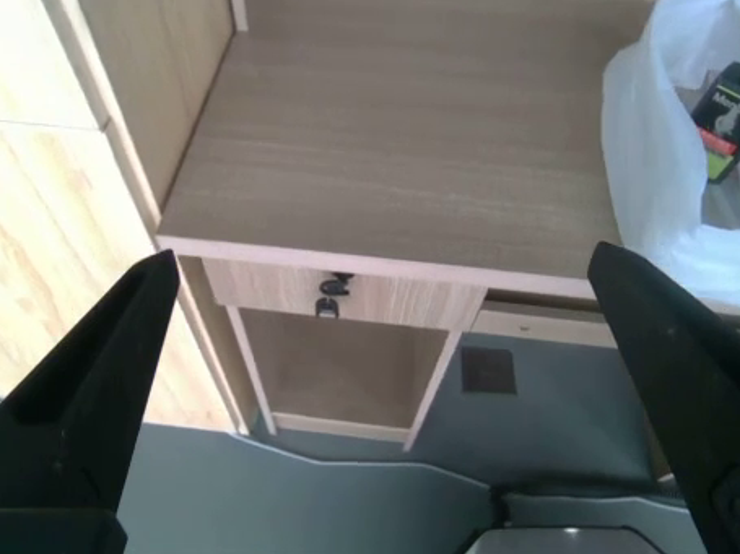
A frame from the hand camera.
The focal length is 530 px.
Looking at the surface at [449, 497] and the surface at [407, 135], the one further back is the surface at [449, 497].
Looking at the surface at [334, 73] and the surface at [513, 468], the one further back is the surface at [513, 468].
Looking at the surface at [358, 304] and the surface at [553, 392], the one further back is the surface at [553, 392].
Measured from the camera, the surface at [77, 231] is 50.3 centimetres away.
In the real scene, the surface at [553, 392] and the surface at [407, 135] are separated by 82.2 centimetres, point to point.
